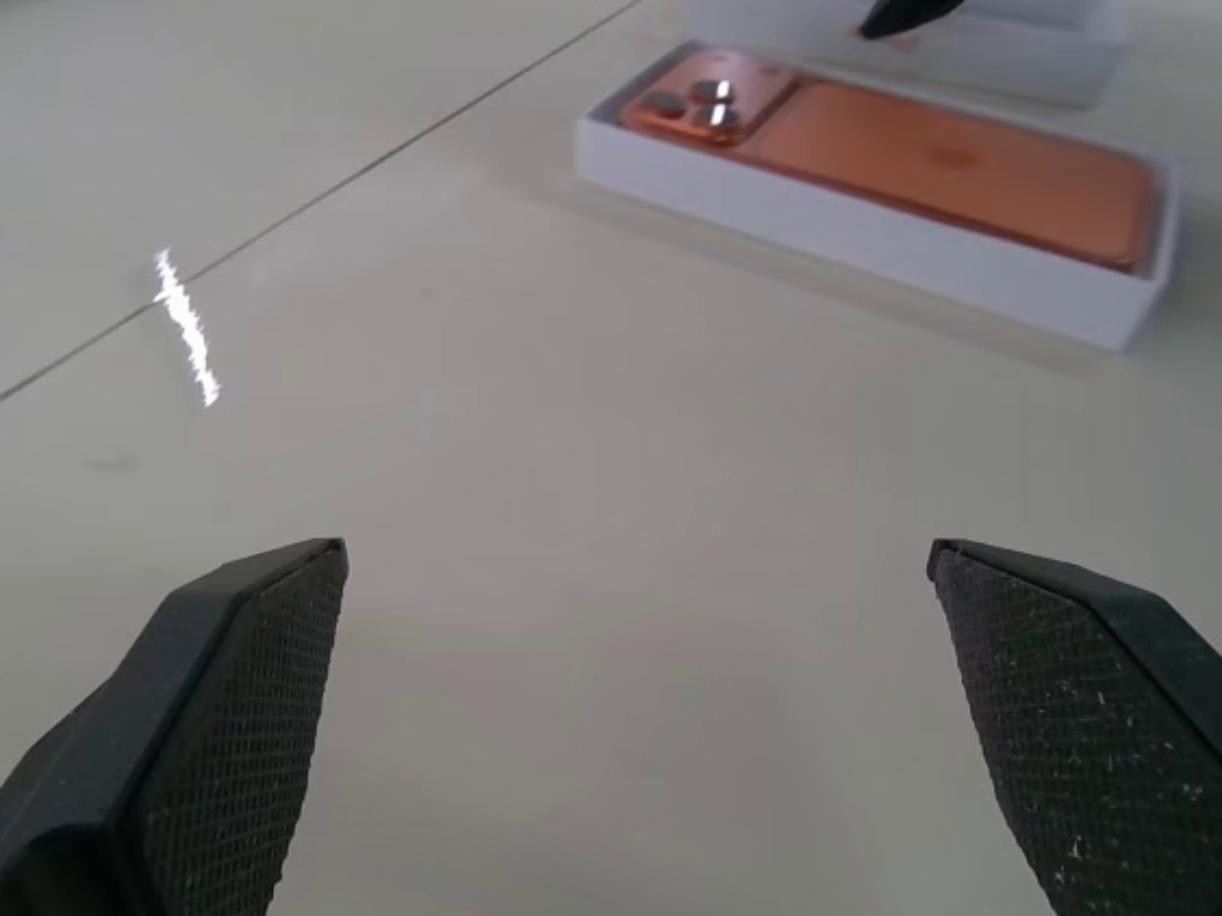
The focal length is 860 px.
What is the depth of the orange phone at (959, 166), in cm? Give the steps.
Physical size ≈ 16.0 cm
Opposite edges: (657, 82), (1149, 219)
Size in pixels = sqrt((1149 - 657)^2 + (219 - 82)^2) = 511 px
Distance from the camera = focal length * physical size / size in pixels = 860 * 16.0 / 511 = 26.9 cm
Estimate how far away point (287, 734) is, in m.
0.080
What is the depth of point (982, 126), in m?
0.287
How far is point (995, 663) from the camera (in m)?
0.087
